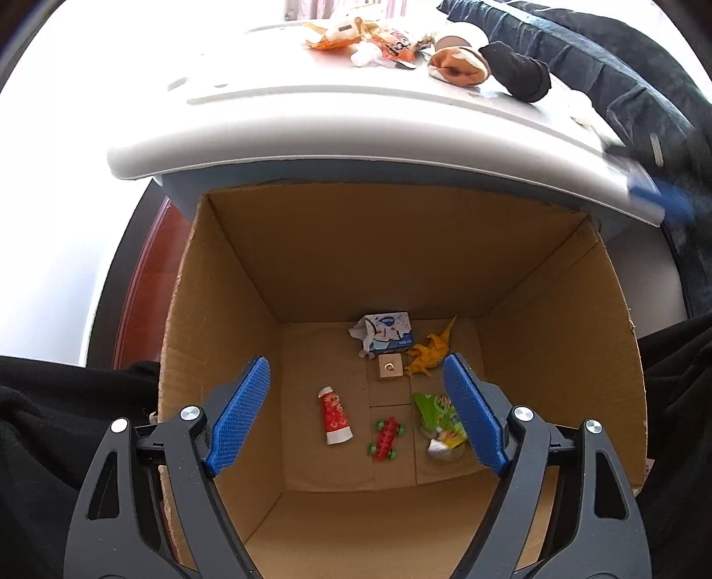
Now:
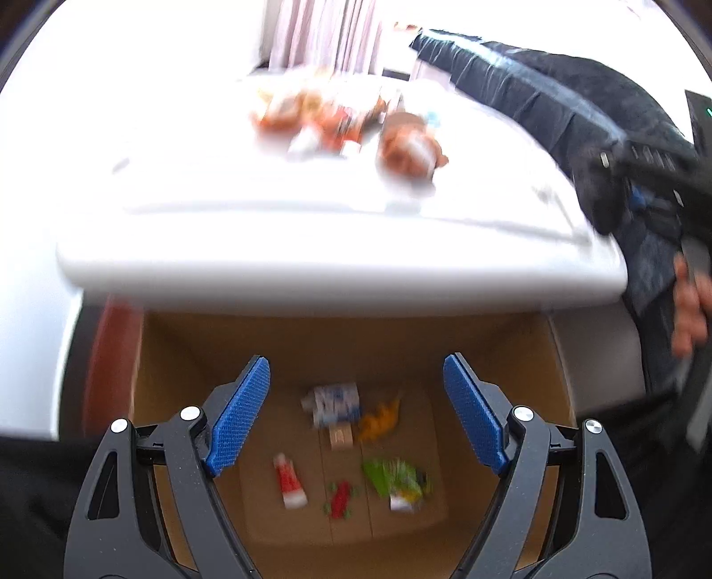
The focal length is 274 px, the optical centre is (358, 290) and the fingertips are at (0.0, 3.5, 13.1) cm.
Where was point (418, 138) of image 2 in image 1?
[471, 52]
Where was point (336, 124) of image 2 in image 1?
[392, 44]
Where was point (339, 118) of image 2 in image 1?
[394, 40]
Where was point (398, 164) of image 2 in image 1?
[454, 72]
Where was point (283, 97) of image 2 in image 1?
[339, 26]
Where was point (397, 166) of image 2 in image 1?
[454, 74]
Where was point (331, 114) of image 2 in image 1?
[387, 36]
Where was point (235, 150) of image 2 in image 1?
[295, 63]
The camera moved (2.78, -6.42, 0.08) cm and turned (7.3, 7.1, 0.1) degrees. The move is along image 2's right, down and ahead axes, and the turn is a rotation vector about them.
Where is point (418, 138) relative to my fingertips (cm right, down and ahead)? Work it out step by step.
Match in image 1: (471, 52)
Lens distortion: too large to triangulate
Depth by eye ≈ 19.7 cm
Right of the camera ≈ 4.9 cm
Down from the camera ≈ -12.5 cm
Offset = (right, down, depth) - fingertips = (4.9, -12.5, 19.7) - (0.0, 3.5, 13.1) = (4.9, -16.0, 6.6) cm
Would the fingertips close on that exact spot? no
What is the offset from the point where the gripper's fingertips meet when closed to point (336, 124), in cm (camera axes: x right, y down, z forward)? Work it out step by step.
Match in image 1: (392, 44)
Lens distortion: too large to triangulate
Depth by eye ≈ 20.5 cm
Right of the camera ≈ -2.0 cm
Down from the camera ≈ -14.3 cm
Offset = (right, down, depth) - fingertips = (-2.0, -14.3, 20.5) - (0.0, 3.5, 13.1) = (-2.0, -17.8, 7.4) cm
Would the fingertips close on that exact spot? no
